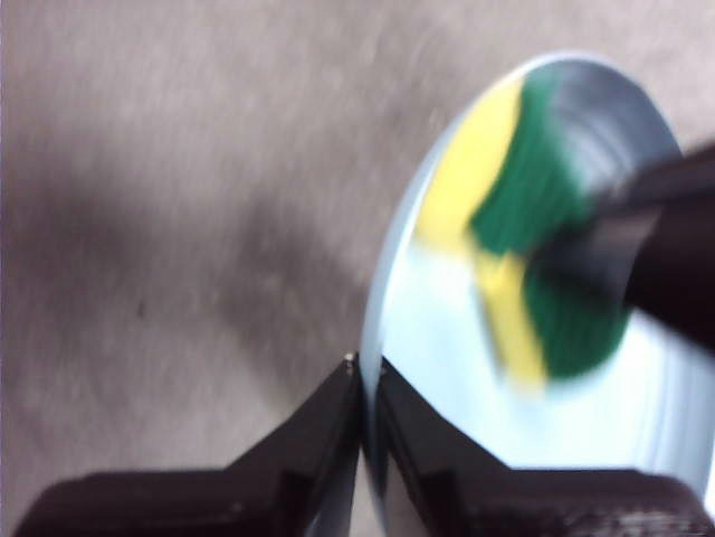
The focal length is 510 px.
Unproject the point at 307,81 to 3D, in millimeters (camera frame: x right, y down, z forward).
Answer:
(-38, -122, 329)

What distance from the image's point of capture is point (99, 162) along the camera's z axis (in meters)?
0.254

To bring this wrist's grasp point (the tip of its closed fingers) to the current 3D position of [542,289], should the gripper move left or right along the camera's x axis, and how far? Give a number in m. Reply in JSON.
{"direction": "right", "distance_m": 0.059}

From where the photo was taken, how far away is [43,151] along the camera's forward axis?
0.807 feet

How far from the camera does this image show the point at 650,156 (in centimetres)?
18.7

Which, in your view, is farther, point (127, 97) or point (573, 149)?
point (127, 97)

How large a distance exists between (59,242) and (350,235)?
147mm

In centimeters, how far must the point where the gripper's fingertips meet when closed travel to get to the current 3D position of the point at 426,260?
3.6

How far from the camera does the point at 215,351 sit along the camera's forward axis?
247 millimetres

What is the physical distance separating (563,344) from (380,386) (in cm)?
9.2

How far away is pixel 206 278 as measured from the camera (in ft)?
0.835

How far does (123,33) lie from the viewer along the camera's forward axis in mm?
286

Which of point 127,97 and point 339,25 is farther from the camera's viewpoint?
point 339,25

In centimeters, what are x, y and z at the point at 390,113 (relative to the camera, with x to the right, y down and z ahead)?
(1.7, -10.7, 34.9)

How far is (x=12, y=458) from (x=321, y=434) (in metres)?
0.181

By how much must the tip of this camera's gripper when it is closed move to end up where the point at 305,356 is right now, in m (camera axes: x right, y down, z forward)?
(-0.031, 0.019, 0.131)

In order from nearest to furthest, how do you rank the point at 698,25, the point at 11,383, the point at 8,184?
the point at 11,383 < the point at 8,184 < the point at 698,25

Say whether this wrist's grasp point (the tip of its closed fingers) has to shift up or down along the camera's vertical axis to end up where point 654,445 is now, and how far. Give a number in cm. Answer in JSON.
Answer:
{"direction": "down", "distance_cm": 4.1}

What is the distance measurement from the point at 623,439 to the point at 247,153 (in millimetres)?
233

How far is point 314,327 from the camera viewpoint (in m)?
0.271

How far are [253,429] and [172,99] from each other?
185 mm

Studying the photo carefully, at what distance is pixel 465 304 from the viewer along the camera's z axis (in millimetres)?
156

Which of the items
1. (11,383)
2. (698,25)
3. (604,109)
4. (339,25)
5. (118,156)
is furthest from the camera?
(698,25)

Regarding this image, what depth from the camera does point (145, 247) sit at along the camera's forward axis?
0.249 m

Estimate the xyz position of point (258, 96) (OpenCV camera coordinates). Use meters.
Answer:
(-0.065, -0.105, 0.309)

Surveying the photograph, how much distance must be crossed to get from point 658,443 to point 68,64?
32.9 cm

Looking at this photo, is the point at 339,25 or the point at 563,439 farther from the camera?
the point at 339,25
